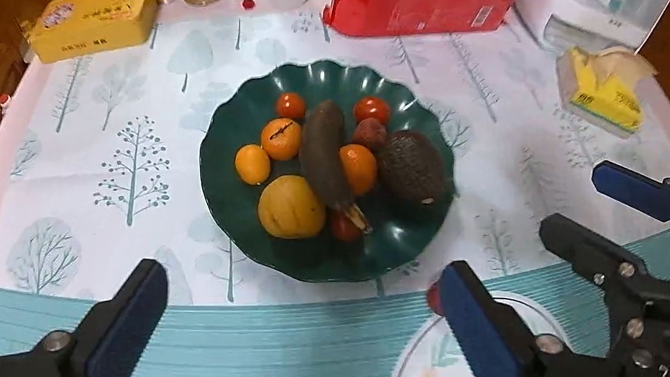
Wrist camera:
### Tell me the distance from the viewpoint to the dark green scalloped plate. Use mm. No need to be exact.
Approx. 304 mm

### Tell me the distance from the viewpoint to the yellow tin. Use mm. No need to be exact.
Approx. 414 mm

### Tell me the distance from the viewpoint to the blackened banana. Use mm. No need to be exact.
Approx. 294 mm

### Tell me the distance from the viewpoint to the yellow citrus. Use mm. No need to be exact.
Approx. 283 mm

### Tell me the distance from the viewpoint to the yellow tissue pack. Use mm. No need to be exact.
Approx. 369 mm

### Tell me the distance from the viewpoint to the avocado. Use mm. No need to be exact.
Approx. 299 mm

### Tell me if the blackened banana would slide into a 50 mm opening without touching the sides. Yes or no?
Yes

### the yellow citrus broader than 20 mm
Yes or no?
Yes

